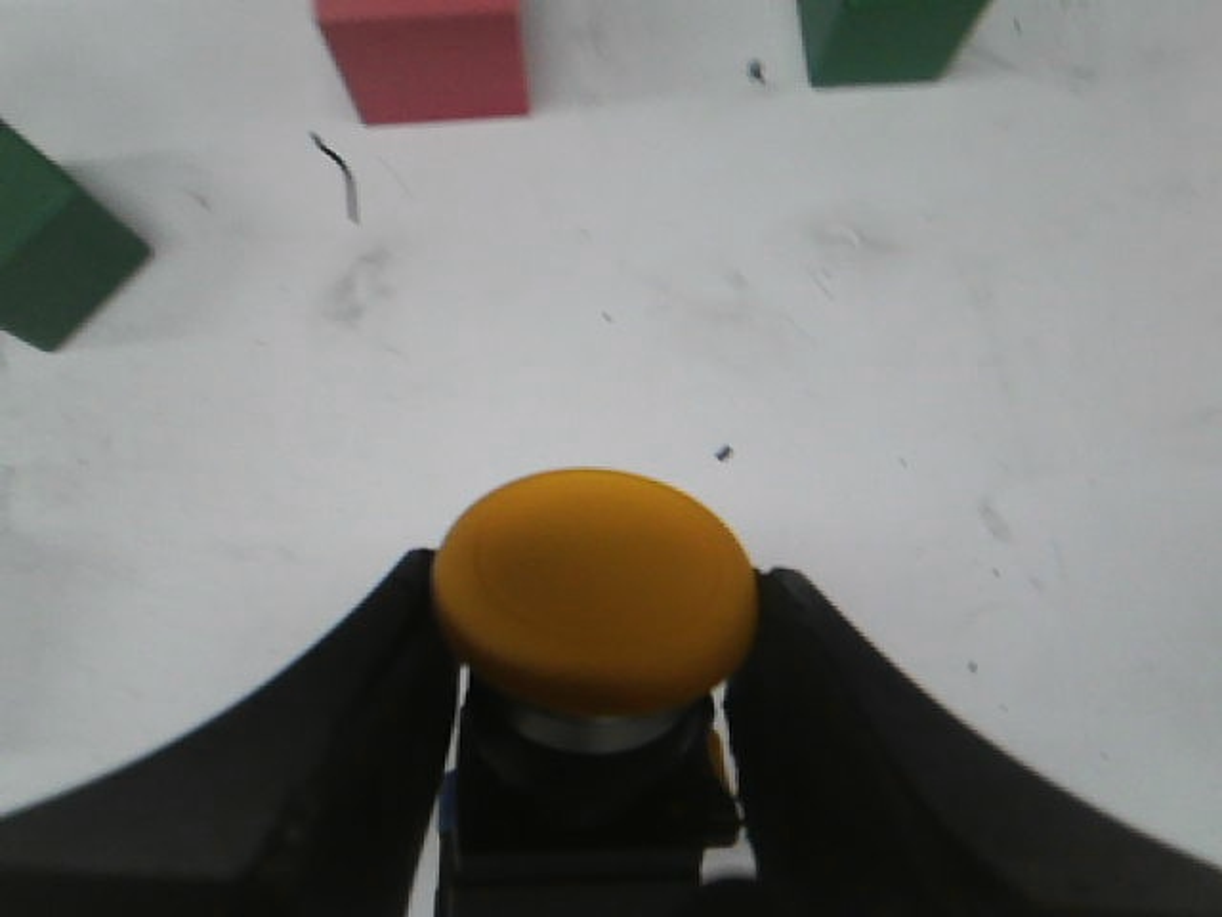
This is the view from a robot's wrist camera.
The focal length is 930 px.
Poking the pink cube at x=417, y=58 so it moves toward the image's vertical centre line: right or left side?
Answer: Left.
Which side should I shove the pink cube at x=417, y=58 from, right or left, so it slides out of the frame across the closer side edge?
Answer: Right.
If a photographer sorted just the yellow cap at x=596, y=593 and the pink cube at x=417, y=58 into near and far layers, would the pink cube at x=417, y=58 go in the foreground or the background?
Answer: The background.
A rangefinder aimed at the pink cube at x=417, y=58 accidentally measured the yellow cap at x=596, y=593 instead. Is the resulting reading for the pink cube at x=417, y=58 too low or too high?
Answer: Too low.
